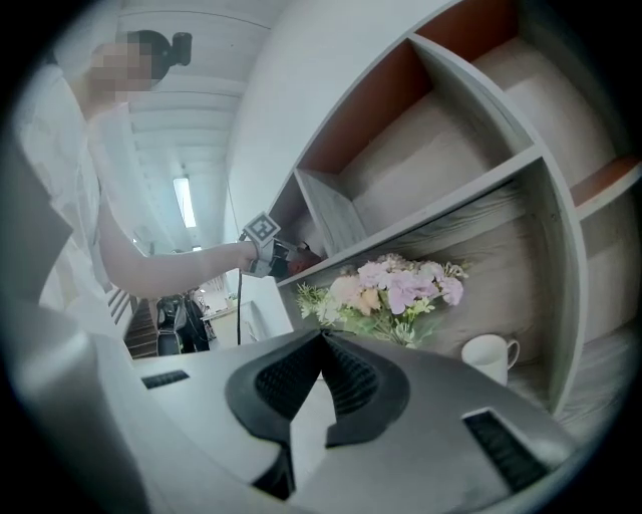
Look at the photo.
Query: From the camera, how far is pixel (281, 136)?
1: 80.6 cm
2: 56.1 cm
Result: 2
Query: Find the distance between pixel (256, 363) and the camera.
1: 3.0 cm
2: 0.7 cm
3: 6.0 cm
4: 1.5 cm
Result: 3
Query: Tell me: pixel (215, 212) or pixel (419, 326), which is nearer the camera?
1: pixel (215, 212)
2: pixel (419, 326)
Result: 2
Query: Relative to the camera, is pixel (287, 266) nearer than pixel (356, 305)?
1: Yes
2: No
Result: 2
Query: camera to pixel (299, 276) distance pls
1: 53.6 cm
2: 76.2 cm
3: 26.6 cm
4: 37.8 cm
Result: 4
